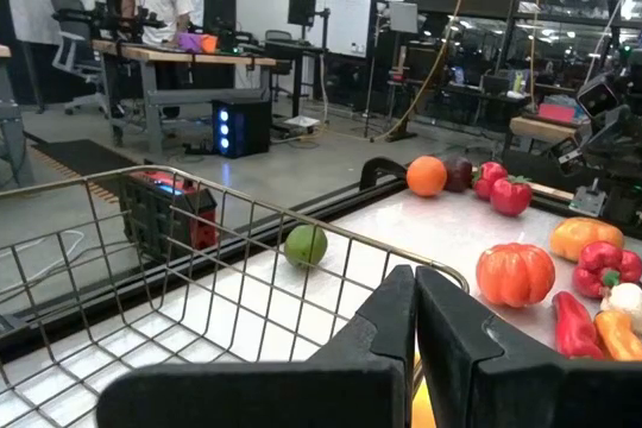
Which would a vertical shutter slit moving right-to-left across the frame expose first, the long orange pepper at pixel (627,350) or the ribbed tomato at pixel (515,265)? The long orange pepper
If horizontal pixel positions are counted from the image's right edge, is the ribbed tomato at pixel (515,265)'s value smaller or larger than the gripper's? Smaller
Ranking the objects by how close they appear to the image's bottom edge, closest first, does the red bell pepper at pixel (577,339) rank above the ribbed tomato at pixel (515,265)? Yes
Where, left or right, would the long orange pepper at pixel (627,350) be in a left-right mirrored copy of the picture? Left
